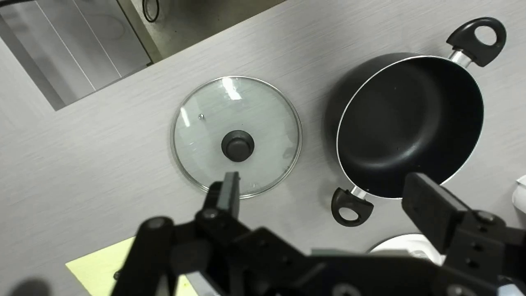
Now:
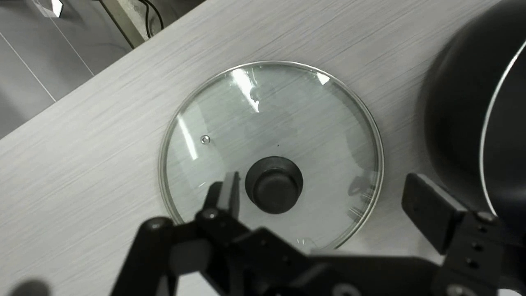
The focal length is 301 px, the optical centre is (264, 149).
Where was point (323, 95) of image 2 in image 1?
[271, 98]
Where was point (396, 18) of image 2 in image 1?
[314, 61]
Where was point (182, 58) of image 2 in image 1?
[191, 68]
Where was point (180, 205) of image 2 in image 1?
[180, 154]
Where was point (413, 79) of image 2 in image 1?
[322, 95]
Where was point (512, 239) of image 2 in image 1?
on the gripper
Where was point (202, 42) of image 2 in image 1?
[204, 60]
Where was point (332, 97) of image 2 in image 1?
[276, 100]
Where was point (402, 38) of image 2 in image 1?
[317, 72]
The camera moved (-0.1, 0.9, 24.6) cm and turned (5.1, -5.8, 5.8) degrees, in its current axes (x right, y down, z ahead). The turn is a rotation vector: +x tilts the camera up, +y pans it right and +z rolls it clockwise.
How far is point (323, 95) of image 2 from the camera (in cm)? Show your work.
In image 1: (271, 98)
Lens distortion: small
Without the rotation = (271, 98) rotated by (-5.1, 5.8, -5.8) degrees = (298, 123)
Disparity in y = 123 − 95 = 28 px
Pixels from centre = 123 − 149 = -26 px
Depth = (focal length × move down − pixels from centre × move ahead) / disparity = (301 × 0.9 − (-26) × 24.6) / 28 = (270.9 − (-639.6)) / 28 = 910.5 / 28 = 32.5 cm
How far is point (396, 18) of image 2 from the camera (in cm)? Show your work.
In image 1: (314, 61)
Lens distortion: small
Without the rotation = (314, 61) rotated by (-5.1, 5.8, -5.8) degrees = (337, 82)
Disparity in y = 82 − 18 = 64 px
Pixels from centre = 82 − 149 = -67 px
Depth = (focal length × move down − pixels from centre × move ahead) / disparity = (301 × 0.9 − (-67) × 24.6) / 64 = (270.9 − (-1648.2)) / 64 = 1919.1 / 64 = 30.0 cm
